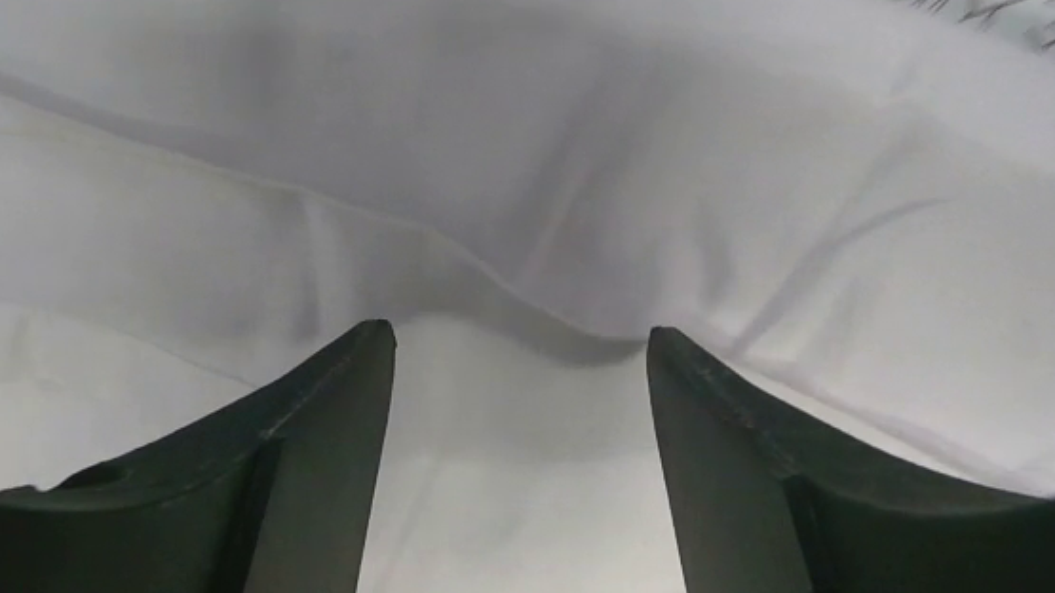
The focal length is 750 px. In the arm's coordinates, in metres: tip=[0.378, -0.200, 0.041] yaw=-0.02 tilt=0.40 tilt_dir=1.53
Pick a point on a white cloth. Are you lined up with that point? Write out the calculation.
White cloth: pixel (259, 107)
Spot straight below the gripper: (518, 293)
Gap right in the picture ≈ -0.051 m
Gap up in the picture ≈ 0.043 m
Picture right, in the arm's axes = (cos(yaw), sin(yaw)) = (cos(-0.02), sin(-0.02)) = (1.000, -0.020)
Picture up, in the arm's axes = (-sin(yaw), cos(yaw)) = (0.020, 1.000)
Move = gap right · picture right + gap up · picture up = -0.051 · (1.000, -0.020) + 0.043 · (0.020, 1.000) = (-0.050, 0.044) m
Goal = tip + move = (0.378, -0.200) + (-0.050, 0.044) = (0.328, -0.156) m
Length of the move = √((-0.050)² + 0.044²) = 0.067 m
Lined up (within 0.02 m)? 0.067 ≥ 0.02, so no
